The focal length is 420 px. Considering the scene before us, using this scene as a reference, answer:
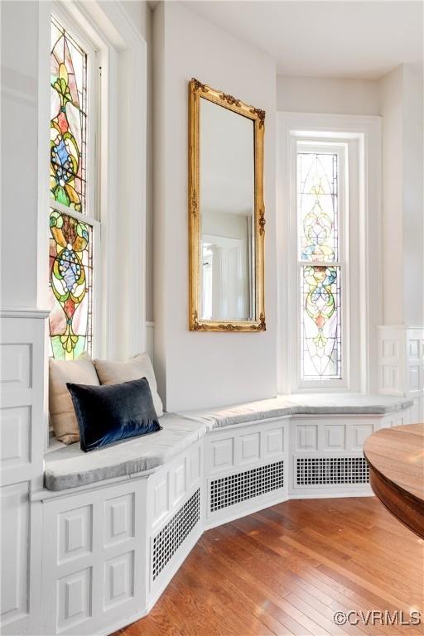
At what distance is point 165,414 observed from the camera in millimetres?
2516

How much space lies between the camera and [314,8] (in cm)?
279

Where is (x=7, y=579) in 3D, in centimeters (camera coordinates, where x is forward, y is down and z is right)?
(136, 84, -66)

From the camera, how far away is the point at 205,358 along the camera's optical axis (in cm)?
279

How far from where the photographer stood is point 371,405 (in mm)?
2938

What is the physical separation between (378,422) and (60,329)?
2203 millimetres

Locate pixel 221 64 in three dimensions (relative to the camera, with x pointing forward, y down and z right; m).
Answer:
(2.91, -1.74, 0.07)

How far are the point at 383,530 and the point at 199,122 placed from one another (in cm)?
271

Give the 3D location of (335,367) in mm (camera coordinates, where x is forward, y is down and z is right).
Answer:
(3582, 416, 1046)

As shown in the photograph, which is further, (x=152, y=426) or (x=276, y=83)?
(x=276, y=83)

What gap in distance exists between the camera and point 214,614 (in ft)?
5.51

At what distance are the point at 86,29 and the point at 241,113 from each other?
1134 mm

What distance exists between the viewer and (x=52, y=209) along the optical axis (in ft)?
6.71

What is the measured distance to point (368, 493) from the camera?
2.92 m

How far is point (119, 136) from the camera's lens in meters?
2.51

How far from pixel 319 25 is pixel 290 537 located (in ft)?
10.9

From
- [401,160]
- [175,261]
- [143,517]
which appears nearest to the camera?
[143,517]

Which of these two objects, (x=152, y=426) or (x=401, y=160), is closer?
(x=152, y=426)

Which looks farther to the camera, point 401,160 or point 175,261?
point 401,160

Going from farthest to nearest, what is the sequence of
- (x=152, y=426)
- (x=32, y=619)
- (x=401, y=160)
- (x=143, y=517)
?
(x=401, y=160) → (x=152, y=426) → (x=143, y=517) → (x=32, y=619)

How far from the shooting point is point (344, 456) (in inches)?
115

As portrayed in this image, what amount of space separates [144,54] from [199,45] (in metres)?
0.44

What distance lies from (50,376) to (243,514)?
1492mm
